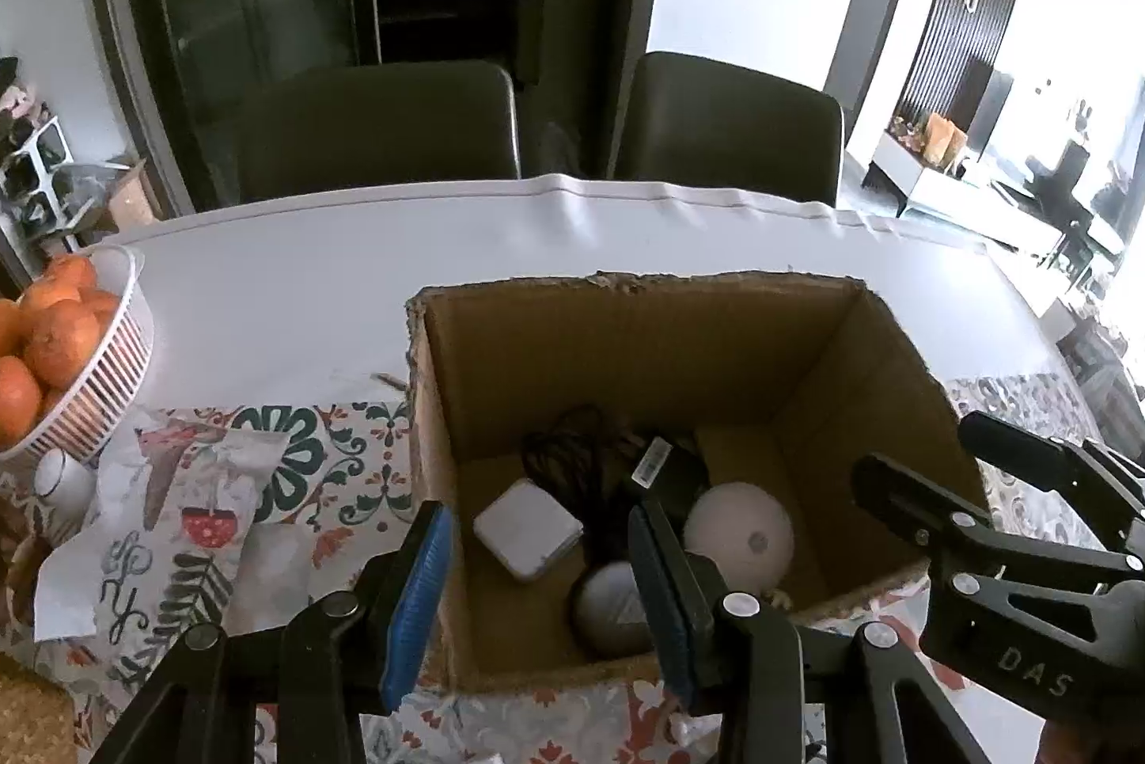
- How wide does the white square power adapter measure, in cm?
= 4.3
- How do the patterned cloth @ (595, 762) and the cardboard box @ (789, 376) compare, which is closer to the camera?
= patterned cloth
